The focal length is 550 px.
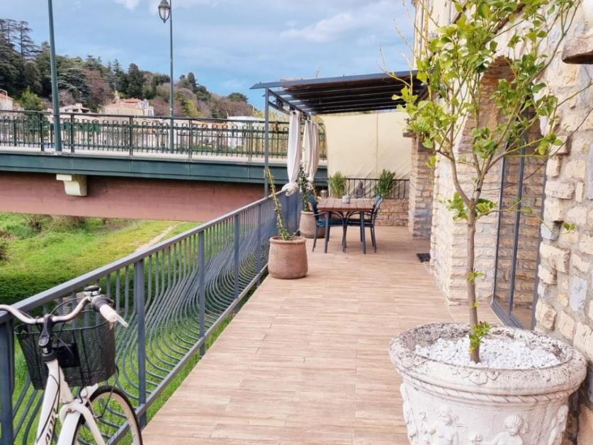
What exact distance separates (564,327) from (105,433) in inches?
94.0

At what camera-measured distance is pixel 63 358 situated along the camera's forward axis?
1.86 meters

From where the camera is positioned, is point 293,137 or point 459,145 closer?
point 459,145

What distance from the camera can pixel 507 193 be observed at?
18.1ft

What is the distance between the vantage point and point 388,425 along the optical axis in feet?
11.0

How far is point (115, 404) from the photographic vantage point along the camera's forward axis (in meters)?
2.41

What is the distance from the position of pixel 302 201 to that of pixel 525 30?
26.1ft

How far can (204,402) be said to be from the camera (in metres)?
3.61

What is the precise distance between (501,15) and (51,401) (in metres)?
2.25

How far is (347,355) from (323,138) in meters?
12.2

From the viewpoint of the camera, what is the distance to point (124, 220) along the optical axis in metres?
32.5

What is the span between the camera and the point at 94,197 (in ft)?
41.3

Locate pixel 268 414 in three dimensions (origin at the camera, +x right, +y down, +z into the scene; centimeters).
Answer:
(-17, 121, 347)

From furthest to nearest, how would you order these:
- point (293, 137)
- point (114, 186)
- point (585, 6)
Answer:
point (114, 186) → point (293, 137) → point (585, 6)

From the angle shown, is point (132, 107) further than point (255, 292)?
Yes

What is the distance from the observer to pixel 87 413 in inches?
79.6

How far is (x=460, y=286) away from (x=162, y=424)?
379 centimetres

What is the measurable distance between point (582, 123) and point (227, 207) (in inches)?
404

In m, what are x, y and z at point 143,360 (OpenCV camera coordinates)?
(-0.90, 0.81, 3.24)

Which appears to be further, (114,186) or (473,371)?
(114,186)

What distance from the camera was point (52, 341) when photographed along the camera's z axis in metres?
1.83

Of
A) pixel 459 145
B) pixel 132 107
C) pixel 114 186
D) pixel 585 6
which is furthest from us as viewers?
pixel 132 107

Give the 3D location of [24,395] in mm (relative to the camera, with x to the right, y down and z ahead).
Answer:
(-1044, 664, 2135)
